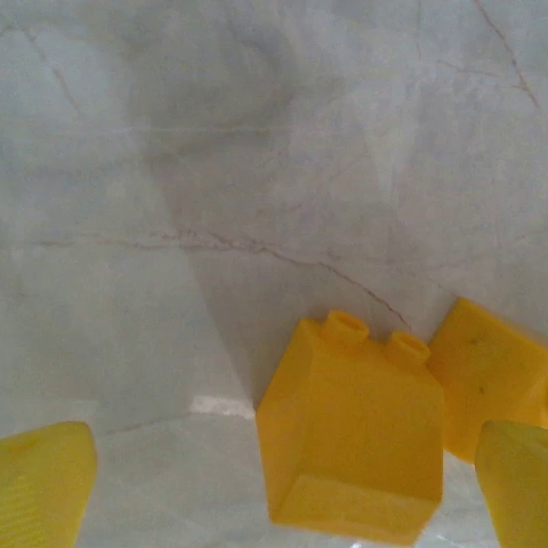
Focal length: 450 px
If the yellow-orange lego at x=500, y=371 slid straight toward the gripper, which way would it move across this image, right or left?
Left
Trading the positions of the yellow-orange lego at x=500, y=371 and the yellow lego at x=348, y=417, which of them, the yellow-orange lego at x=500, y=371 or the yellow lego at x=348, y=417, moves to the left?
The yellow-orange lego
